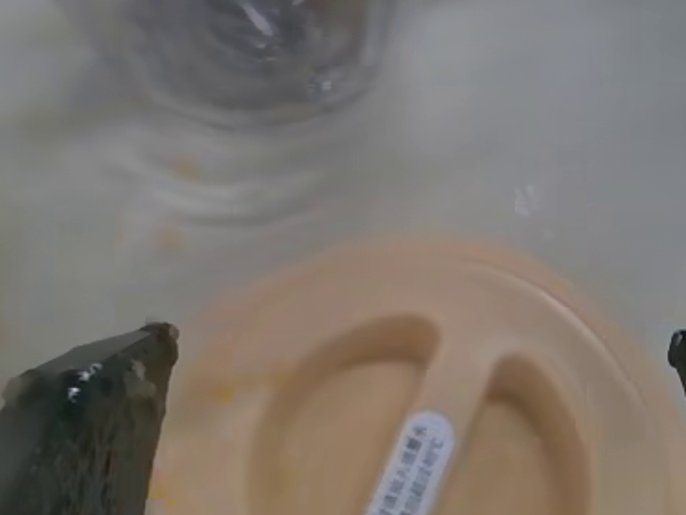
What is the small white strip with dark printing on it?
A printed label or sticker
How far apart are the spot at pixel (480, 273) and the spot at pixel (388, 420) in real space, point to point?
Approximately 42 millimeters.
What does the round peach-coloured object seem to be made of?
Plastic, by the look of it
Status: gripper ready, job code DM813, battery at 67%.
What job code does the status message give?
DM813
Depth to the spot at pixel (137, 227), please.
About 215 millimeters.
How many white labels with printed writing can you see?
There is one white label with printed writing.
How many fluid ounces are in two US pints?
Two US pints are 32 US fluid ounces.
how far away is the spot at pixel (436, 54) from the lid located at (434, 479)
roughly 130 millimeters
